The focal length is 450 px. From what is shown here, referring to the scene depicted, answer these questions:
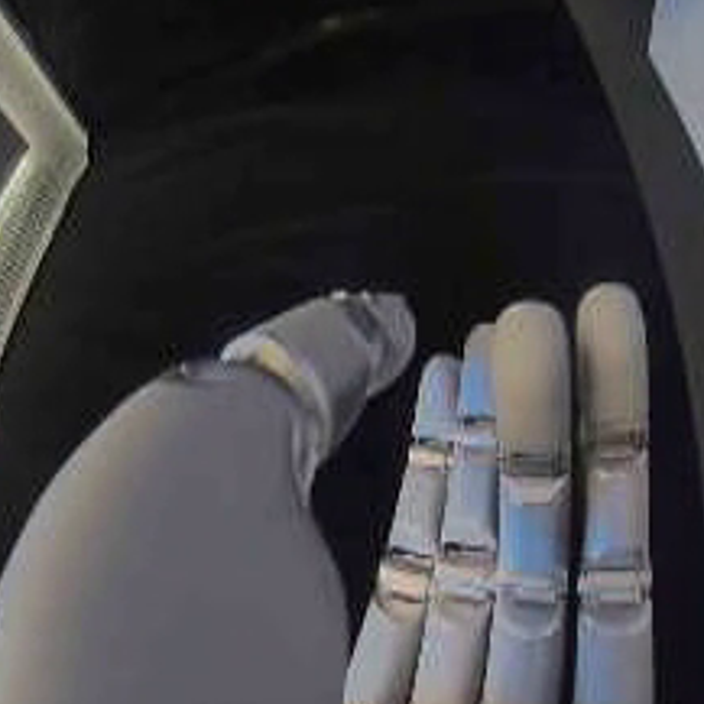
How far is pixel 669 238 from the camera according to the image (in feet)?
1.128

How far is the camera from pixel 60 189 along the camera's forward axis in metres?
1.373

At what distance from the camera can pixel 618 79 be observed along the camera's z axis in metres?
0.446

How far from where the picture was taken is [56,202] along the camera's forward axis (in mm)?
1359

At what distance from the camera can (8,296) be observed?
1158 mm

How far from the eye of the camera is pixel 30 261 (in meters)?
1.247
